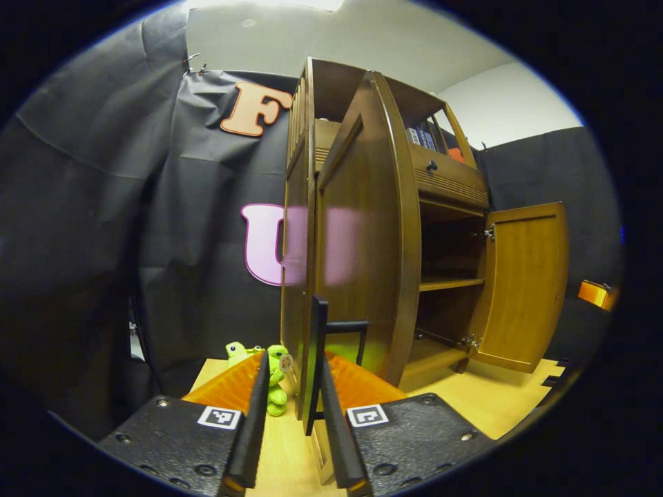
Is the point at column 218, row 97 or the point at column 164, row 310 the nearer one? the point at column 164, row 310
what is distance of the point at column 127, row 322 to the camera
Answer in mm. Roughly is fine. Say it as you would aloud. three hundred forty-seven millimetres
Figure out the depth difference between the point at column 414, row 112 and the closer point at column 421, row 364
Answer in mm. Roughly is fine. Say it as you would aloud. one hundred ninety-three millimetres
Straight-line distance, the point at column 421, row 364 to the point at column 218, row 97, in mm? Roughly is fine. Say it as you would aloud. one thousand three hundred four millimetres
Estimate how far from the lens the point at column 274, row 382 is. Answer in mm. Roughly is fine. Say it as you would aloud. three hundred ninety-six millimetres
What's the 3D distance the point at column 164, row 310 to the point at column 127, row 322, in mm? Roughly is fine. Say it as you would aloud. one hundred nineteen millimetres
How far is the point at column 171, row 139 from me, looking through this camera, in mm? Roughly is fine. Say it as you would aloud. four hundred forty-nine millimetres
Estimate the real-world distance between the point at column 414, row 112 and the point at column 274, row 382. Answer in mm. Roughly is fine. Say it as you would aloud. one thousand one hundred ninety-one millimetres
